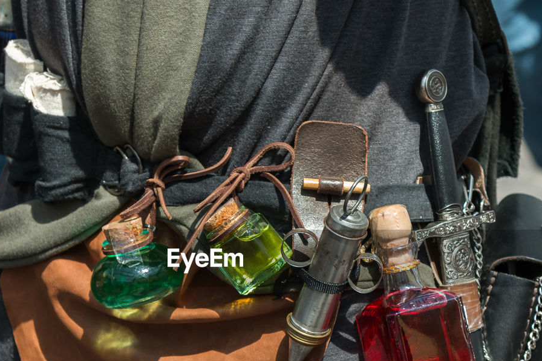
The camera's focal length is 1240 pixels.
Let me know the depth of the black leather pouch located at (532, 300). Use millimetres. A rough figure will do.
Answer:
1048 millimeters or so.
Let me know the depth of the green potion bottle located at (243, 245). Use millimetres. A rough figure will do.
Answer:
974 millimeters or so.
Let me know the depth of the red potion bottle located at (414, 333). Use millimetres. A rough figure will do.
Answer:
966 millimeters or so.
Let me know the depth of the metal flask. Use millimetres. A rough figure will do.
Answer:
951 millimeters or so.
Let me know the depth of the spot at pixel (8, 237). Use millimetres. A rough figure will do.
Answer:
1115 millimeters or so.
Let me know the depth of the knotted leather string located at (241, 182). Use millimetres. A rough figure will do.
Answer:
987 millimeters or so.
